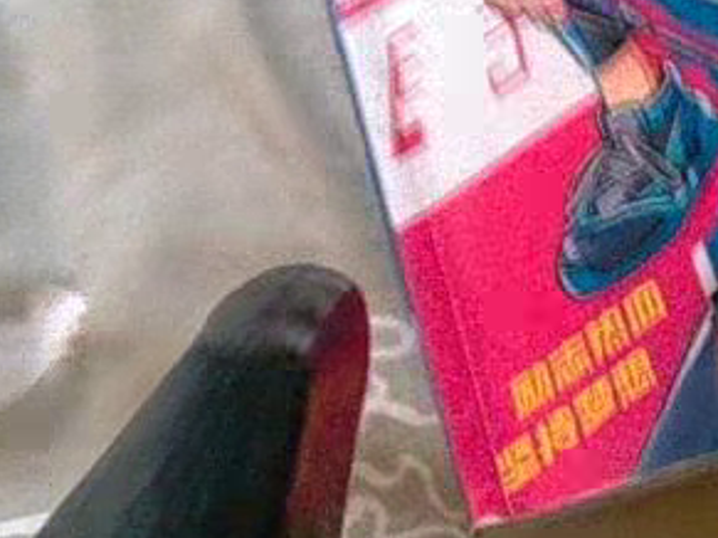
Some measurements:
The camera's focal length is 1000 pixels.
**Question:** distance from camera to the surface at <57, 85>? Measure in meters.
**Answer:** 0.210 m

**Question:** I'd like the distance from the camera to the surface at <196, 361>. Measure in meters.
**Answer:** 0.078 m

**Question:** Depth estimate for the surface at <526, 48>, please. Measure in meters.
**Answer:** 0.172 m

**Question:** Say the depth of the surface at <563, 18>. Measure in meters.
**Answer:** 0.172 m

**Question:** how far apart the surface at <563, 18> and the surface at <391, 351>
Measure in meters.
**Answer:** 0.067 m

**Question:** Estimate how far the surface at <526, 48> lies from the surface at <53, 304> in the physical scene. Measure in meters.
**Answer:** 0.098 m

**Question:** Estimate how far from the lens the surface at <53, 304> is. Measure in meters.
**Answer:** 0.190 m

